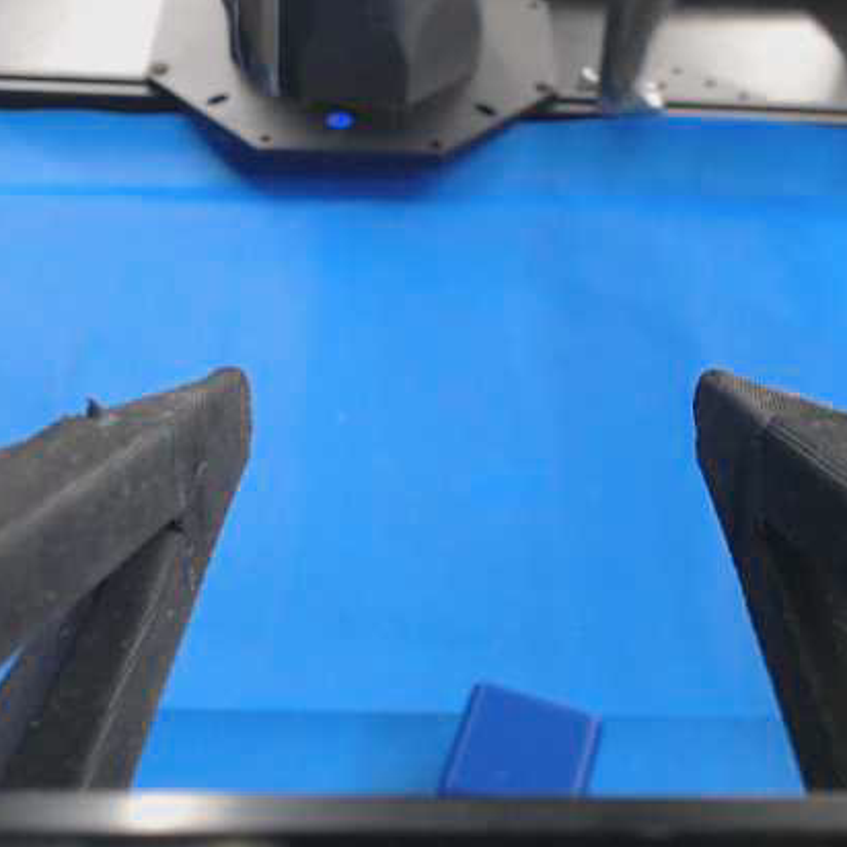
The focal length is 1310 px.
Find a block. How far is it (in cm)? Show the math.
Position in the image: (523, 745)
Endpoints: (456, 736), (589, 773)
Size in the image = sqrt((589 - 456)^2 + (773 - 736)^2) = 138 px
Actual size: about 4.0 cm
Distance = focal length * actual size / size in the image = 1310 * 4.0 / 138 = 38.0 cm
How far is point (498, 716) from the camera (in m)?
0.385
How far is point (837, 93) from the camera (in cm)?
69.6
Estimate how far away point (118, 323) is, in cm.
53.5
